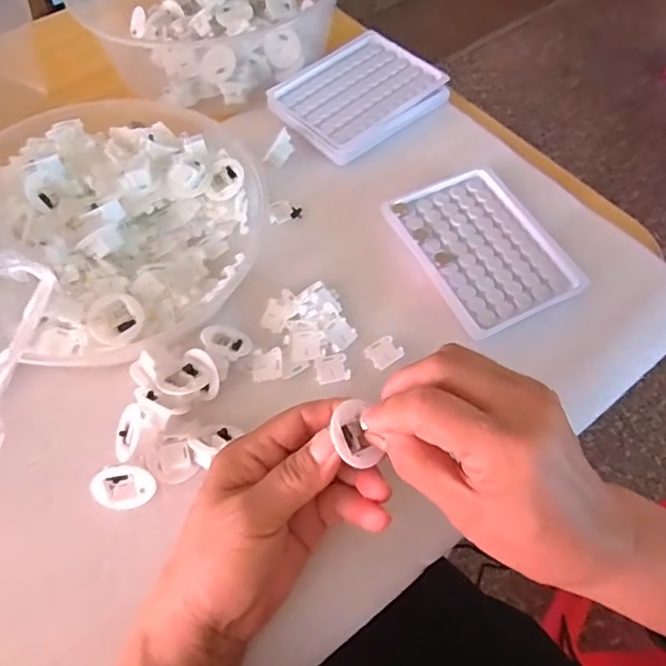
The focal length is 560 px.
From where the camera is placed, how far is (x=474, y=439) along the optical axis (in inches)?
8.69

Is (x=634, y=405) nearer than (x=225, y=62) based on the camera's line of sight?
No

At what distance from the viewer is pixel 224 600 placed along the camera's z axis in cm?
25.1

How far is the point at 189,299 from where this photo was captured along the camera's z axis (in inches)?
14.62

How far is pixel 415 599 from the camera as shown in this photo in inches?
17.04

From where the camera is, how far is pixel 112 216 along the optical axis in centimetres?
38.1

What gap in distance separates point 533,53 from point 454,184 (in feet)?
4.98

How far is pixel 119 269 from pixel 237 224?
0.297ft

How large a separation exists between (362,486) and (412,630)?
0.707 ft

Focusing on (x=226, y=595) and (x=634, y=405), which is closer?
(x=226, y=595)

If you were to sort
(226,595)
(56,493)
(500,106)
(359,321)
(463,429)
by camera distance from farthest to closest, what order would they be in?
(500,106) > (359,321) > (56,493) > (226,595) > (463,429)

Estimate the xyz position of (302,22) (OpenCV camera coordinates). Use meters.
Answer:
(-0.027, -0.276, 0.502)

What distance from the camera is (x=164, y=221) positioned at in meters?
0.42

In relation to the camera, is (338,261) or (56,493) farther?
(338,261)

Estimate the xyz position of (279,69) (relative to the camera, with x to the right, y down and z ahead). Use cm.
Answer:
(-4.8, -23.8, 51.0)

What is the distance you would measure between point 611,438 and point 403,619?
2.702 ft

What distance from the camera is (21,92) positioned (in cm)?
51.5

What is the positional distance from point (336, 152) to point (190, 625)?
34.5 cm

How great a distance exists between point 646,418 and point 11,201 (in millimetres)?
1134

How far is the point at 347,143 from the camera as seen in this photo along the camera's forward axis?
44.9cm

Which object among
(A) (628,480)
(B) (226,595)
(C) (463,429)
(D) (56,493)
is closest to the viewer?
(C) (463,429)

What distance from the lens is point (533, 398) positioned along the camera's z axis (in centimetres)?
23.3

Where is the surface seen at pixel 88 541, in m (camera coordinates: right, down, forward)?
(-0.137, 0.117, 0.315)
